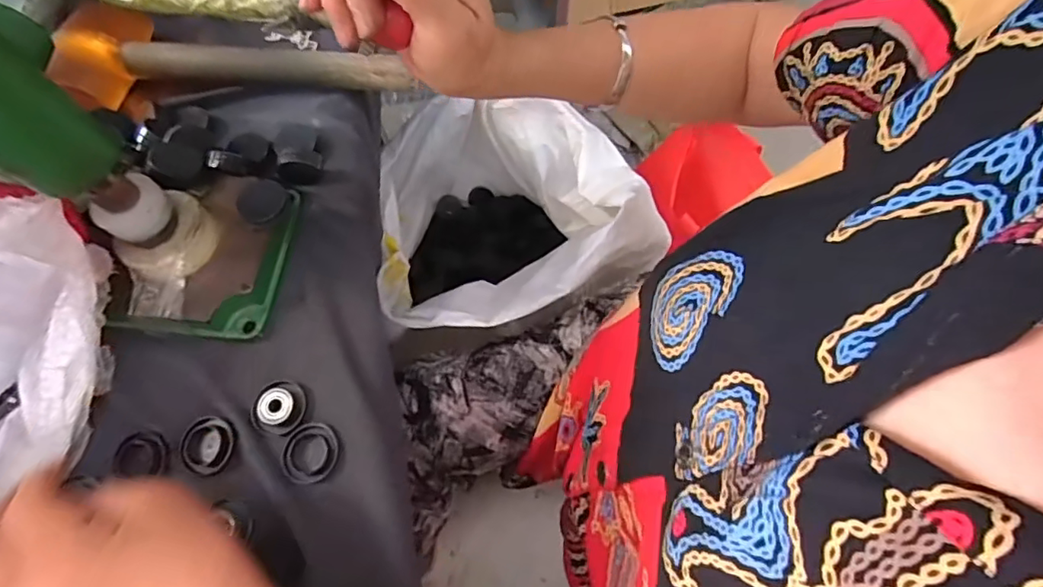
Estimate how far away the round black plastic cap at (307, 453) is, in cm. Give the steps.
Edge pixels: (310, 423), (310, 483)
True size ≈ 3.8 cm
Apparent size = 483 - 423 = 60 px
Focal length ≈ 550 px
Distance = focal length × true size / apparent size = 550 × 3.8 / 60 = 34.8 cm
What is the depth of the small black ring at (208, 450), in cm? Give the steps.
Edge pixels: (208, 416), (208, 476)
True size ≈ 3.7 cm
Apparent size = 476 - 416 = 60 px
Distance = focal length × true size / apparent size = 550 × 3.7 / 60 = 33.9 cm
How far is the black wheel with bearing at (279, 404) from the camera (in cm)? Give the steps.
Edge pixels: (251, 408), (307, 408)
True size ≈ 3.6 cm
Apparent size = 307 - 251 = 56 px
Distance = focal length × true size / apparent size = 550 × 3.6 / 56 = 35.4 cm
